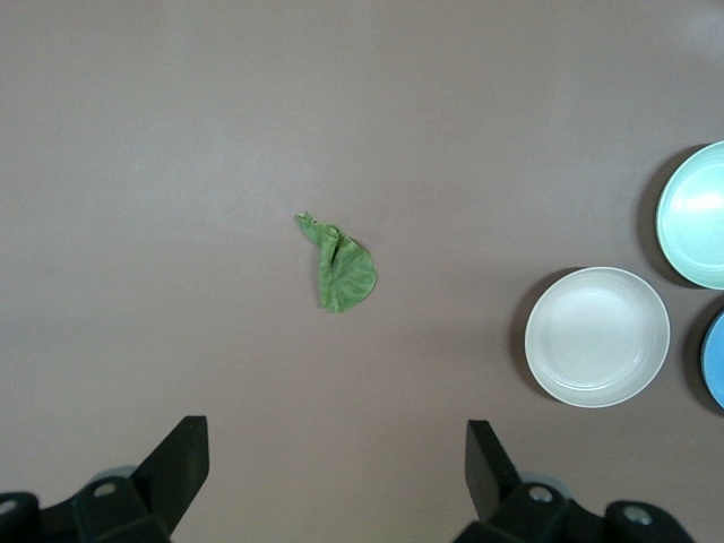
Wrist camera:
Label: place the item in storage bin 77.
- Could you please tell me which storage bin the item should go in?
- The item should go in storage bin 77.
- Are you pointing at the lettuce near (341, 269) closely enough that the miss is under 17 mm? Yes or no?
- No
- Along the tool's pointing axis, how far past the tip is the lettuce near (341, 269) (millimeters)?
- 444 mm
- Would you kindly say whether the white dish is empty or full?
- Empty
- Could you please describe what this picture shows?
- A green leaf lies on a plain greyish surface, with white, pale turquoise and blue dishes to the right and two black gripper fingers at the bottom.
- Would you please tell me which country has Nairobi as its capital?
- Nairobi is the capital of Kenya.
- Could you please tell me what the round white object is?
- A plate or shallow bowl
